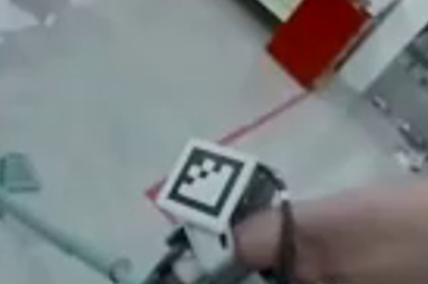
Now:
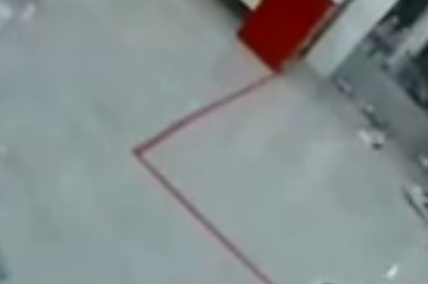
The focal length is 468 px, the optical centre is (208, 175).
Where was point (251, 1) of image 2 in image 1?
[282, 13]
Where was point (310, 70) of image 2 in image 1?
[344, 86]
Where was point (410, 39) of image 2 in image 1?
out of view
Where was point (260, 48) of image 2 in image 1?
[291, 63]
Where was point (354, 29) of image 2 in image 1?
[391, 42]
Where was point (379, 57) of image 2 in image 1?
[417, 71]
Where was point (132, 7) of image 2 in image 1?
[153, 21]
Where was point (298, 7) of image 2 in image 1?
[332, 19]
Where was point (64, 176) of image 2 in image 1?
[65, 223]
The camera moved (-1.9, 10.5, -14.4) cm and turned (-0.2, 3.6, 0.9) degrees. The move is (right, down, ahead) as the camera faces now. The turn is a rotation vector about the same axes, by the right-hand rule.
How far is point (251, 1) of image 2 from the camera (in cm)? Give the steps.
Same point in image 1: (282, 13)
Lens distortion: too large to triangulate
Depth by eye ≈ 252.7 cm
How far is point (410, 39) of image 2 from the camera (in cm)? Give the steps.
Same point in image 1: out of view, so can't triangulate
Depth by eye ≈ 297.5 cm
